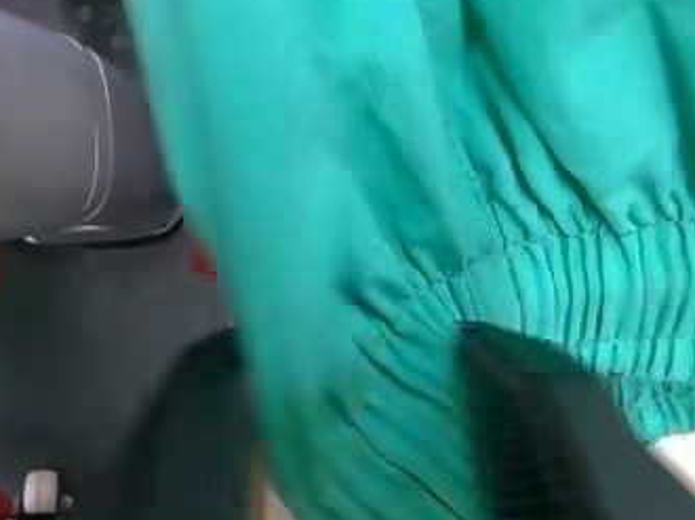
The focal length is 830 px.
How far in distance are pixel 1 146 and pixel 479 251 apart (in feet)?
0.74

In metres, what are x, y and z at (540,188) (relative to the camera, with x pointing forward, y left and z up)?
(0.112, -0.025, 0.009)

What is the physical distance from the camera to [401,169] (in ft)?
0.33

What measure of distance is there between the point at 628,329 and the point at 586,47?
3.7 centimetres

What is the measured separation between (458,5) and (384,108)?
25mm

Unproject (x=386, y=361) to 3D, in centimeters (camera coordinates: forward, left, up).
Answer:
(9.7, -0.4, -1.2)

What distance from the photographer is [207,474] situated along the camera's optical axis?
2.72 inches

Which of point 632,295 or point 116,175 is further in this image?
point 116,175

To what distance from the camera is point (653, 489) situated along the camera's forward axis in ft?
0.23

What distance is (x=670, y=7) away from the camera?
111 mm

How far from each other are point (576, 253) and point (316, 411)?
0.140 feet

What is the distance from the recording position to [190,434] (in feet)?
0.24

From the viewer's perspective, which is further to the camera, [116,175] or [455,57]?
[116,175]

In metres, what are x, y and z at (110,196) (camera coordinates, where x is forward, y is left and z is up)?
(0.375, 0.109, 0.029)

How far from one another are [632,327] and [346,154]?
4.6 cm

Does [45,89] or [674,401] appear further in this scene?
[45,89]

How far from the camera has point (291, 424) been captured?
0.09 metres

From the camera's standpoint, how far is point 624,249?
0.11 m

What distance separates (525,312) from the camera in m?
0.11

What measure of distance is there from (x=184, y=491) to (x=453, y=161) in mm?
55

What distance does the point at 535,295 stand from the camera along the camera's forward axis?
111 mm
